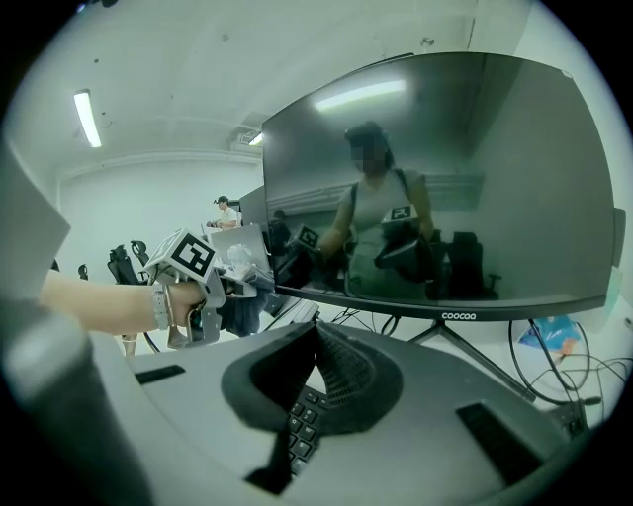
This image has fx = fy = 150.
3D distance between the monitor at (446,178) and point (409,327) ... 27.3 centimetres
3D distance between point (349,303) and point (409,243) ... 11.8 centimetres
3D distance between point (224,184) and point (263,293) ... 399.0 centimetres
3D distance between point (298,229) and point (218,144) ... 441.2 centimetres
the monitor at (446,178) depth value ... 12.7 centimetres
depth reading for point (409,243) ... 16.0 centimetres
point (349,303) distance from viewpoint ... 21.0 centimetres
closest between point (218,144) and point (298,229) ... point (298,229)
